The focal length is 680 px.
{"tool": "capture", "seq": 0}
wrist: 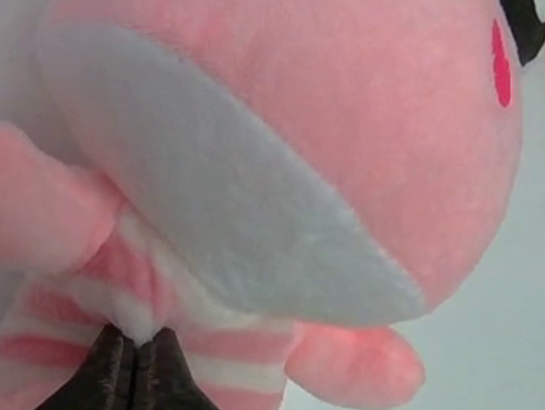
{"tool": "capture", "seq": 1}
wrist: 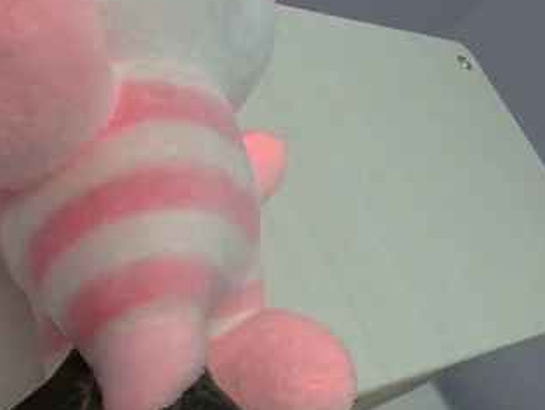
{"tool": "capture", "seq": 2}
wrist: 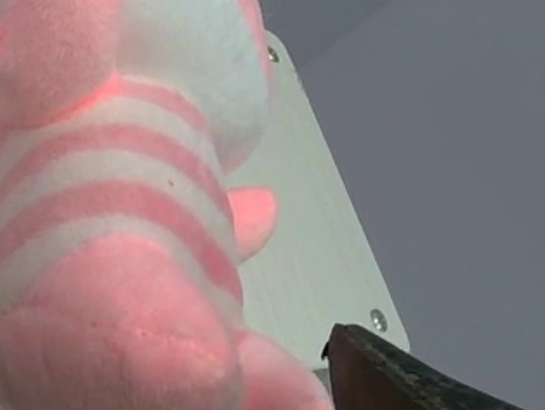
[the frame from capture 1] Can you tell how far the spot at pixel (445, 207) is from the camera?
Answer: approx. 35.1 cm
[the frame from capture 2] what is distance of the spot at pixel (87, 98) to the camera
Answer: approx. 14.6 cm
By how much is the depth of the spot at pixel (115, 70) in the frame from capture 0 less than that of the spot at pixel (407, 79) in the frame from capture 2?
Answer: 56.5 cm
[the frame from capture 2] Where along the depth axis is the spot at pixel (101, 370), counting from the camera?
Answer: approx. 11.3 cm
